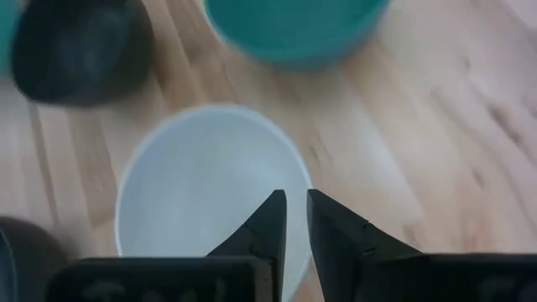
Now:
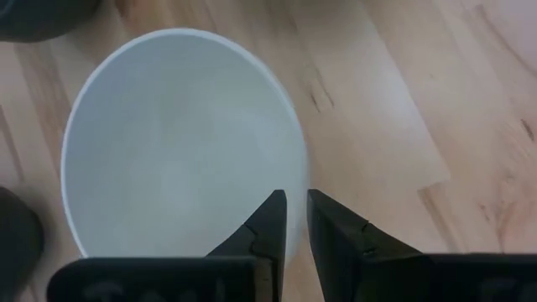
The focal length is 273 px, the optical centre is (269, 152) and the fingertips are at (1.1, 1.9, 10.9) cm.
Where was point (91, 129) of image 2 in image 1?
[144, 180]
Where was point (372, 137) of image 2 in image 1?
[362, 184]
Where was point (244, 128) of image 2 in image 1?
[261, 178]
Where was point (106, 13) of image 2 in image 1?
[150, 87]
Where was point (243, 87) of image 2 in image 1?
[262, 146]
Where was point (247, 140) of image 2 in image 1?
[263, 187]
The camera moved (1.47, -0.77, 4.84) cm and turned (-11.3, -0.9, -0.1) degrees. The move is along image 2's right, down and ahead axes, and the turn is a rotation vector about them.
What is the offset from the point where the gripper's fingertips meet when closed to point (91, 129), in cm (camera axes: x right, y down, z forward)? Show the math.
Same point in image 1: (144, 180)
Lens distortion: small
With the camera's turn undone = (144, 180) rotated by (11.3, 0.9, 0.1) degrees = (149, 126)
Shift in x = 149 − 91 = 58 px
Pixels from centre = 149 − 269 = -120 px
Depth = (focal length × move right − pixels from centre × move ahead) ÷ shift = (273 × 1.47 − (-120) × 4.84) ÷ 58 = (401.31 − (-580.8)) ÷ 58 = 982.11 ÷ 58 = 16.9 cm
Right of the camera = (x − centre x) × depth ÷ focal length = (91 − 269) × 16.9 ÷ 273 = -11.0 cm
Down from the camera = (y − centre y) × depth ÷ focal length = (129 − 152) × 16.9 ÷ 273 = -1.4 cm
Offset = (right, down, depth) − fingertips = (-11.0, -1.4, 16.9) − (1.1, 1.9, 10.9) = (-12.1, -3.3, 6.0) cm
Between the fingers? no
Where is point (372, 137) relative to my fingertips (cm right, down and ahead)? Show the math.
Same point in image 1: (362, 184)
Lens distortion: small
With the camera's turn undone = (362, 184) rotated by (11.3, 0.9, 0.1) degrees = (366, 130)
Shift in y = 130 − 137 = -7 px, too small to triangulate
Estimated depth ≈ 17.6 cm
Right of the camera = (x − centre x) × depth ÷ focal length = (372 − 269) × 17.6 ÷ 273 = 6.6 cm
Down from the camera = (y − centre y) × depth ÷ focal length = (137 − 152) × 17.6 ÷ 273 = -1.0 cm
Offset = (right, down, depth) − fingertips = (6.6, -1.0, 17.6) − (1.1, 1.9, 10.9) = (5.5, -2.9, 6.7) cm
Between the fingers? no
